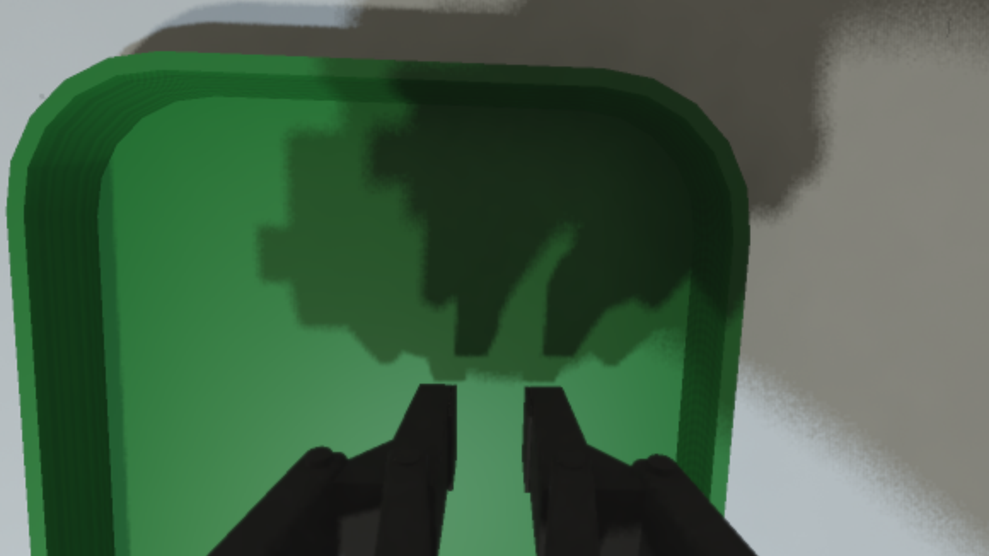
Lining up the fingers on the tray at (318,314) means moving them 5 centimetres to the left and 2 centimetres up.
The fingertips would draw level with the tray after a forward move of 3 centimetres.
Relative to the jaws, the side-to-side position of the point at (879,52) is 10 centimetres to the right.
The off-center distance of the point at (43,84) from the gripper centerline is 12 centimetres to the left.
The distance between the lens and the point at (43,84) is 15 centimetres.
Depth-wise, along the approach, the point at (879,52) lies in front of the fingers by 5 centimetres.
